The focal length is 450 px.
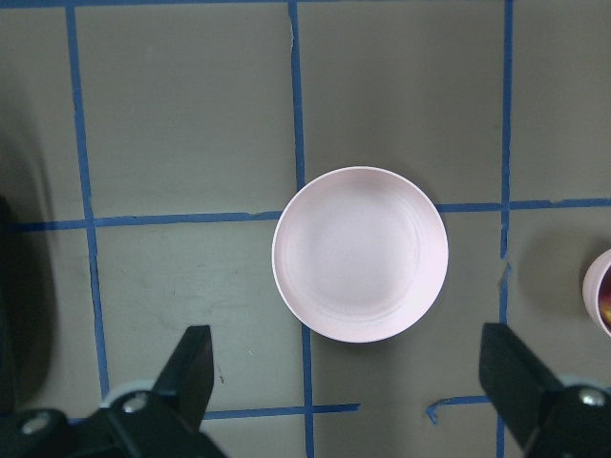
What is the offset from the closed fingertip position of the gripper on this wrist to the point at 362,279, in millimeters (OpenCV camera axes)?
(46, 22, 367)

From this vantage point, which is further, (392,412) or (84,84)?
(392,412)

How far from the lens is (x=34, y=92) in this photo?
1.594 feet

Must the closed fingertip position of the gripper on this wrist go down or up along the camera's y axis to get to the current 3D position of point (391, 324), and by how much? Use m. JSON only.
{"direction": "down", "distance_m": 0.075}

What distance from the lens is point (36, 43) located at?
18.92 inches

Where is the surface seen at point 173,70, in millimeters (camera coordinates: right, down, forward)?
(-154, -173, 491)

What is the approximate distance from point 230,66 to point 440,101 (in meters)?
0.24

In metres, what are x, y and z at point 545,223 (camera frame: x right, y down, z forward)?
(0.277, -0.004, 0.532)

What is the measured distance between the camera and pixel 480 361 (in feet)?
0.47

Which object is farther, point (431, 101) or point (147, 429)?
point (431, 101)

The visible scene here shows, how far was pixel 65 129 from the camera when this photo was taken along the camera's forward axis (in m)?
0.49

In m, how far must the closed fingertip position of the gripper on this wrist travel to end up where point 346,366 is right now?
0.40

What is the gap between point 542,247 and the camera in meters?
0.54

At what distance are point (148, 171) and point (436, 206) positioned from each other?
13.09 inches

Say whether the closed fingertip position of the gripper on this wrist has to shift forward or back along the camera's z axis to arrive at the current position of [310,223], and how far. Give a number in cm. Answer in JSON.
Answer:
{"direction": "forward", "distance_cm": 35.1}

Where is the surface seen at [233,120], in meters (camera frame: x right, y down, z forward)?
(-0.090, -0.120, 0.501)

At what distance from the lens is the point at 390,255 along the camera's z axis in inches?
20.67

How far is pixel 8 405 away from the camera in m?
0.49

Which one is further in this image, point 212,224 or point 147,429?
point 212,224

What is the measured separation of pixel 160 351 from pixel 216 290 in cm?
9.9

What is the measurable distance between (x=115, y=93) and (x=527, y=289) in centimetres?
52.9

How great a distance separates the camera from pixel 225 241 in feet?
1.69

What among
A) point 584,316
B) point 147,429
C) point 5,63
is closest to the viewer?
point 147,429

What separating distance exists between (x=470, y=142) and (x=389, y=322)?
23.0 cm

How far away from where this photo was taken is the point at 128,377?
1.733 feet

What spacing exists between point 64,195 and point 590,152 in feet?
2.00

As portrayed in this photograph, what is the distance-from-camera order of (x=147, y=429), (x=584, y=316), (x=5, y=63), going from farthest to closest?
(x=584, y=316), (x=5, y=63), (x=147, y=429)
